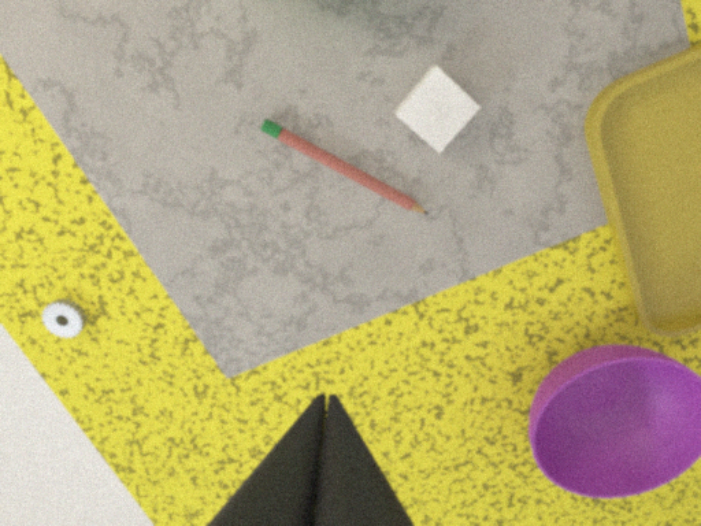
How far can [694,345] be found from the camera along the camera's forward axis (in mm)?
456

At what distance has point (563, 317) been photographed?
1.468 feet

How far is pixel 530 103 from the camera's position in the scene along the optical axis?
1.230 feet

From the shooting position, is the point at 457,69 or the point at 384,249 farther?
the point at 384,249

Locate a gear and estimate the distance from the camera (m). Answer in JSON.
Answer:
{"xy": [60, 323], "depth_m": 0.453}

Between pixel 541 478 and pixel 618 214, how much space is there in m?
0.293

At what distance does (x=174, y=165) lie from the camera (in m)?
0.399

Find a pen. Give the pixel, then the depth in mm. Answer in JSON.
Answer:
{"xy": [341, 166], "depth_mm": 387}

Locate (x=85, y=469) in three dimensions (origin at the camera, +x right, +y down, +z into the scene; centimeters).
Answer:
(-93.9, 73.0, 179.3)

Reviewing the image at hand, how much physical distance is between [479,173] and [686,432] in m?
0.292

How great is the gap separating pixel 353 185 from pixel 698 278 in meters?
0.301

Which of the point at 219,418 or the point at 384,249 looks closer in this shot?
the point at 384,249

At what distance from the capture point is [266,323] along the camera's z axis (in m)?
0.455

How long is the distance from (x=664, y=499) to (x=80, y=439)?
178.0 cm

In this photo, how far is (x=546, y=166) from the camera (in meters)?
0.393

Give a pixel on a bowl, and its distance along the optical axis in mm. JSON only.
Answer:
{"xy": [616, 421], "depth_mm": 481}

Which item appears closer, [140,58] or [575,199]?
[140,58]

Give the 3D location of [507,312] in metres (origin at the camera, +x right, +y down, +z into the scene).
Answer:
(0.139, 0.044, 0.447)

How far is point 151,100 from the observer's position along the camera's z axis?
1.247 feet

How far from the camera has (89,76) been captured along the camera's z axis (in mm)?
374

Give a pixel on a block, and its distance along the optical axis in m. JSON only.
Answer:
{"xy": [437, 108], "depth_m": 0.357}
